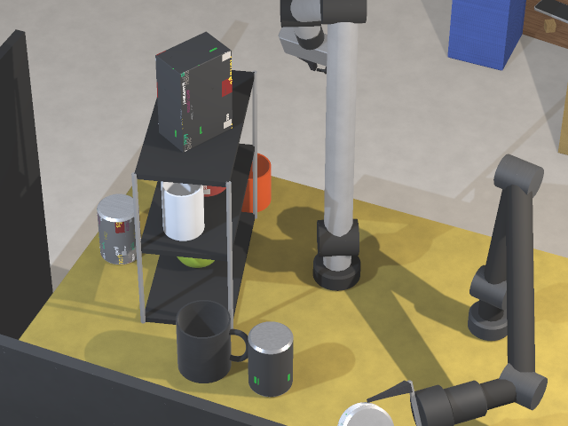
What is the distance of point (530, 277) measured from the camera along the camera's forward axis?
2893 millimetres

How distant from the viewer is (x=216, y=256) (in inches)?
118.30

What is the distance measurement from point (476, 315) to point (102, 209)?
0.676 metres

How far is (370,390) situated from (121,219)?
21.07 inches

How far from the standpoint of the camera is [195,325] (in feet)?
10.006

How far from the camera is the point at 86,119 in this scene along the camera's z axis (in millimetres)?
4631

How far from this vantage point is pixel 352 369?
3048 mm

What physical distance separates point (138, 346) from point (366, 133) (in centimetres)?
163.7

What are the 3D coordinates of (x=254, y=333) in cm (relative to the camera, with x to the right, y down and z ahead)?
(-4.8, 19.6, 295.7)

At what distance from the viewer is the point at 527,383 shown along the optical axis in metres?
2.836

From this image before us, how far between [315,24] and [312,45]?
0.092m

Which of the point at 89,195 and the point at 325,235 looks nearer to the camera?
the point at 325,235

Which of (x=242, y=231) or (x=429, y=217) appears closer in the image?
(x=242, y=231)

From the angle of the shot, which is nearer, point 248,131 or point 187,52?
point 187,52

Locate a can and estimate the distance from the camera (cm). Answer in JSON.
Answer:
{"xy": [117, 229], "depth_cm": 317.4}

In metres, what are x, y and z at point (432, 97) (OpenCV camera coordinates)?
(0.386, -0.301, 4.711)

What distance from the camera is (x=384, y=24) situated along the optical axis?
4950 millimetres

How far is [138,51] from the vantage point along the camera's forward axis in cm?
485.1
